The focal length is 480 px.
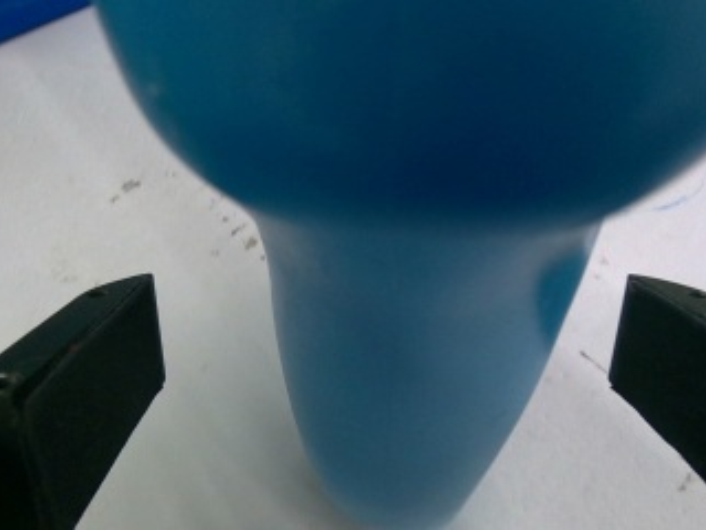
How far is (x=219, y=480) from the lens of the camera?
0.15 m

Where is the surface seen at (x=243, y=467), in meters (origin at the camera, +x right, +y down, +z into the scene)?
(-0.035, 0.064, 0.152)

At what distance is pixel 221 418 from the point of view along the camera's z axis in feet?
0.53

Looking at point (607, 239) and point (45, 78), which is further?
point (45, 78)

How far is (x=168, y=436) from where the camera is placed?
0.16m

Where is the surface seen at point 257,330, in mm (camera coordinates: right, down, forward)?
(-36, 25, 180)

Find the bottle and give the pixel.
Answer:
(448, 113)

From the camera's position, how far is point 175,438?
0.519 ft

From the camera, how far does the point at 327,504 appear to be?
0.474ft

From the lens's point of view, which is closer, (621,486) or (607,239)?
(621,486)

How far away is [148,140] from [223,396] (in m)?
0.15

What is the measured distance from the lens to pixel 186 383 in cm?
16.9

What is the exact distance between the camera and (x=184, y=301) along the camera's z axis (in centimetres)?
18.9

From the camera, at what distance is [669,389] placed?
0.270ft

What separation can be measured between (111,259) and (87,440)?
0.15 m

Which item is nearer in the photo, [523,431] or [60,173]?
[523,431]

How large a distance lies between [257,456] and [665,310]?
0.402 feet

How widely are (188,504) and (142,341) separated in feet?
0.28
